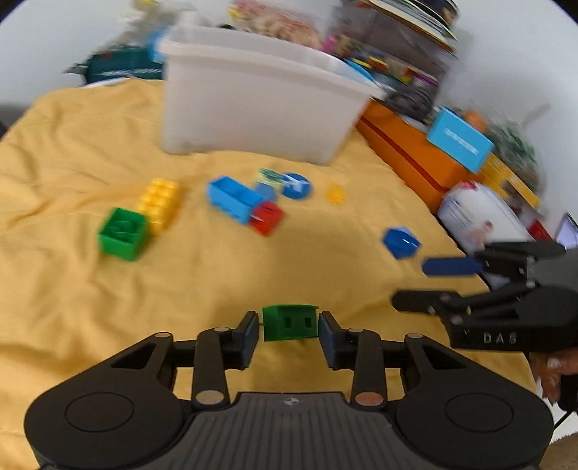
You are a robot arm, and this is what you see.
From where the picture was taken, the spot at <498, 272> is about 0.17 m away.
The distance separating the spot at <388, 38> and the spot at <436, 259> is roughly 0.59 m.
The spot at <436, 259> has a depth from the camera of 0.20 m.
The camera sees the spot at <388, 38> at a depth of 0.45 m.
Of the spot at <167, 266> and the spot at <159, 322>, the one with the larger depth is the spot at <167, 266>.
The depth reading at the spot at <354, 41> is 0.49 m.
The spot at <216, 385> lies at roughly 0.06 m from the camera.
